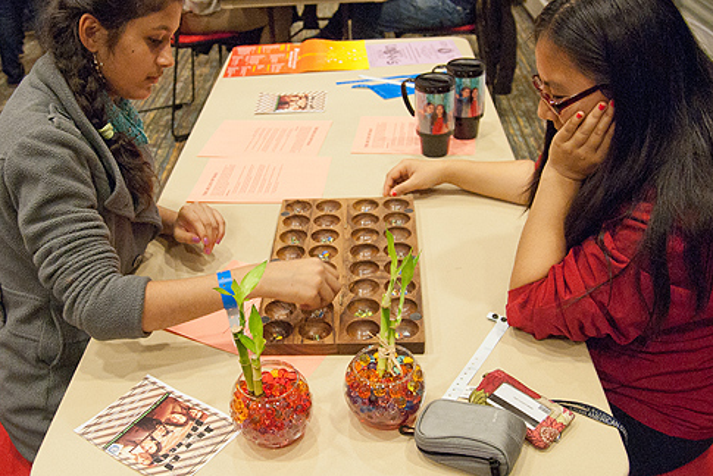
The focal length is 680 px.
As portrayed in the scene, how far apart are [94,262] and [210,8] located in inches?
98.6

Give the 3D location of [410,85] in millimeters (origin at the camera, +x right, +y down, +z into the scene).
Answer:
(161, -448, 2005)

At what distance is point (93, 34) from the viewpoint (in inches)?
45.2

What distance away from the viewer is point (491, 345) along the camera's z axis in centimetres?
106

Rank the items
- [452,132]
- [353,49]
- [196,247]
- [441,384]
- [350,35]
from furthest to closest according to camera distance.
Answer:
[350,35] > [353,49] > [452,132] > [196,247] > [441,384]

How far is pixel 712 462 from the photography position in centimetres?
117

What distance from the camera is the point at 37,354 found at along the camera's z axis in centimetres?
118

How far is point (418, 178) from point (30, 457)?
2.96 feet

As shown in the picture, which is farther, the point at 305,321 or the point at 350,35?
the point at 350,35

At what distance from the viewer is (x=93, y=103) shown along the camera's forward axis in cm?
116

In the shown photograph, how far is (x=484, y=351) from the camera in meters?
1.05

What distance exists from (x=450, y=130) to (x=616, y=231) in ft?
2.30

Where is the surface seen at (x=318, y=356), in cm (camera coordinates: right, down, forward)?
(-6, 18, 106)

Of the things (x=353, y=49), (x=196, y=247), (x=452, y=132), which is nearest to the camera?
(x=196, y=247)

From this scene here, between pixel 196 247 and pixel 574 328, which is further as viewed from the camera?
pixel 196 247

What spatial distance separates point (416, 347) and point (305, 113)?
1.02 metres

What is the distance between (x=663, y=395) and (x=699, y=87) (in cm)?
50

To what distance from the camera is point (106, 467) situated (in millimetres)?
900

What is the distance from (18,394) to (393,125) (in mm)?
1068

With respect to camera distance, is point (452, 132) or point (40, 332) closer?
point (40, 332)

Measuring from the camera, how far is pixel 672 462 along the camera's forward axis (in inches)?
45.3

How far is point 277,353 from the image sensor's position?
1.06 meters

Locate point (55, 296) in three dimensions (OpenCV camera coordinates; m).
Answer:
(-0.47, 0.09, 1.09)
